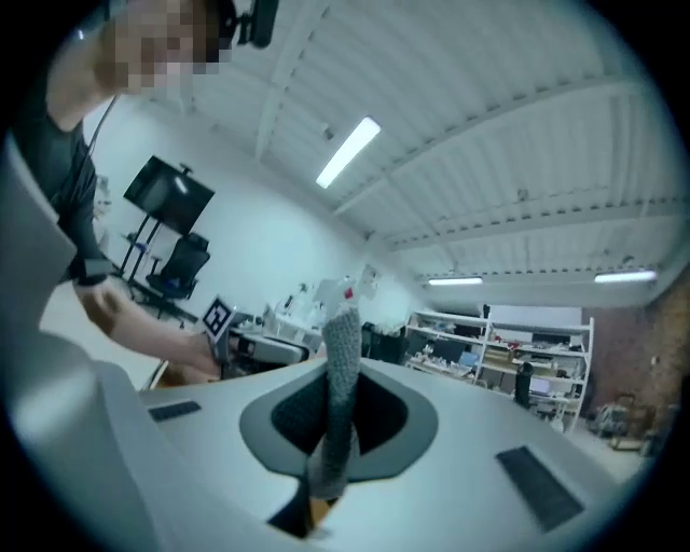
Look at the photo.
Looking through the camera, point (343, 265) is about 320 cm away.
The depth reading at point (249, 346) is 22 cm.
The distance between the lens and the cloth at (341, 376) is 8 cm.
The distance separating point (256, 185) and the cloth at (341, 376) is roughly 317 cm.
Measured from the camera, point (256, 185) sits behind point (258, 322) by 210 cm.
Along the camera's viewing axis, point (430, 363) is 238 cm out.
